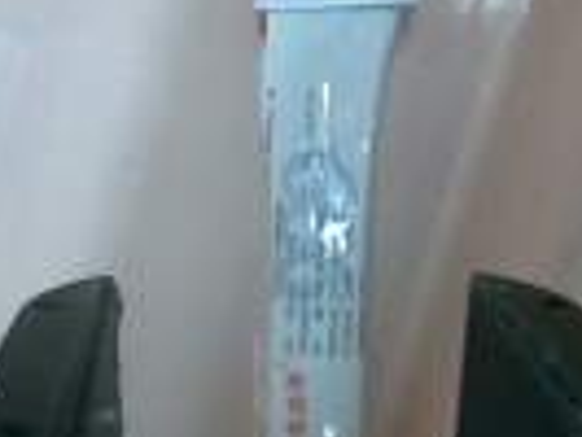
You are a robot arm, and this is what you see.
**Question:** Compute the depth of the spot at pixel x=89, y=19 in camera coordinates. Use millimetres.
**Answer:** ~208 mm

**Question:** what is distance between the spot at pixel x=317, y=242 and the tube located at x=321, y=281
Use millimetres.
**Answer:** ~9 mm

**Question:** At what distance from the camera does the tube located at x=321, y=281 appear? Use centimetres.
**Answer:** ~21.4 cm

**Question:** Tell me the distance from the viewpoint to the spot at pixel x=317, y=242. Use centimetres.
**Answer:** ~21.5 cm

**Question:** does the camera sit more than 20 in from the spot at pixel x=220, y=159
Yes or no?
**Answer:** no

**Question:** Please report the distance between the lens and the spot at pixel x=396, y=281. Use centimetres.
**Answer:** ~22.1 cm

